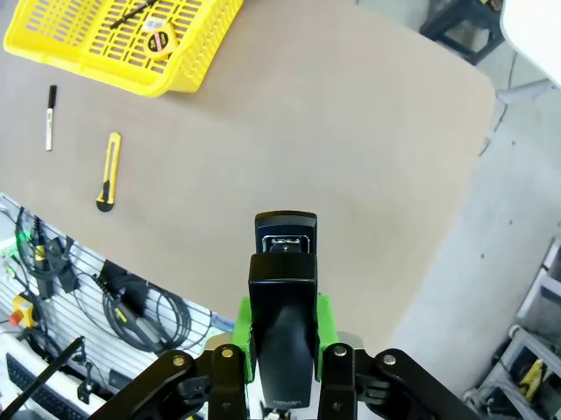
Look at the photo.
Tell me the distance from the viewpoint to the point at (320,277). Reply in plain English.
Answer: The point at (320,277) is at a depth of 530 mm.
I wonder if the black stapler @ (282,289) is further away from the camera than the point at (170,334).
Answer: No
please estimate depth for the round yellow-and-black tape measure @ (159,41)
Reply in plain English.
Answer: The estimated depth of the round yellow-and-black tape measure @ (159,41) from the camera is 445 mm.
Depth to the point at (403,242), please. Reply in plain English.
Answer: The image puts the point at (403,242) at a depth of 512 mm.
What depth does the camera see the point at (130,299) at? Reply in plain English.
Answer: The point at (130,299) lies at roughly 701 mm from the camera.
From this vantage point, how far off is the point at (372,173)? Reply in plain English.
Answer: The camera's distance to the point at (372,173) comes out to 495 mm.
